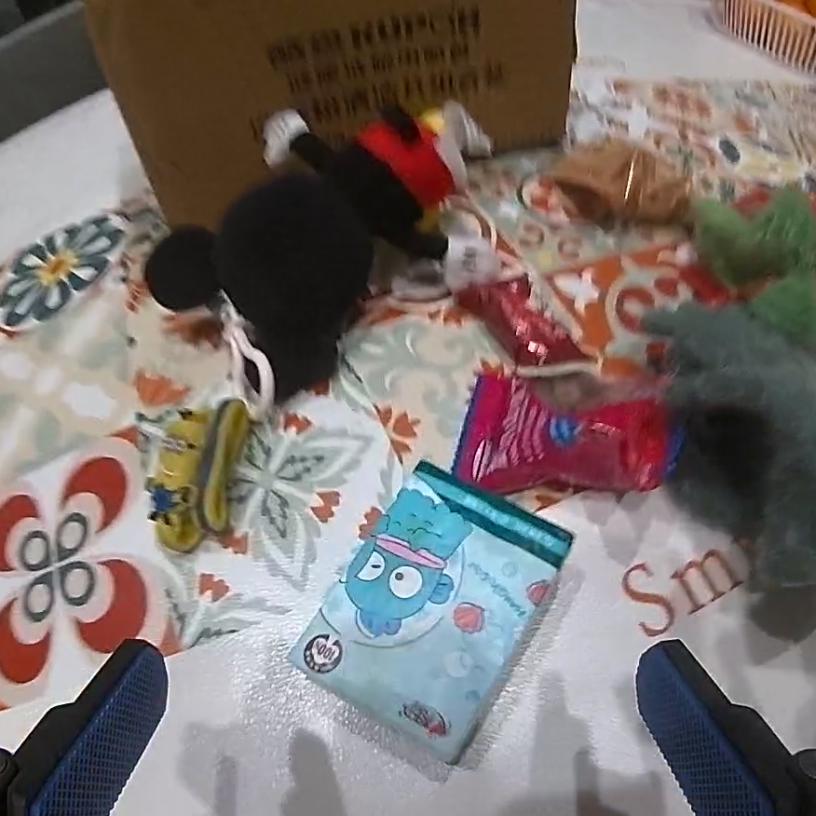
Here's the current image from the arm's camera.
Operator: Choose false or true: the black mouse plush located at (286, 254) is to the left of the blue cartoon tissue pack.
a: false b: true
Robot: b
Operator: Which way would a fan aimed from the black mouse plush at the blue cartoon tissue pack push the air, left or right as seen by the camera?
a: right b: left
Robot: a
Operator: If you spun the picture half a turn, which of the black mouse plush or the blue cartoon tissue pack would sit lower in the frame?
a: the blue cartoon tissue pack b: the black mouse plush
Robot: b
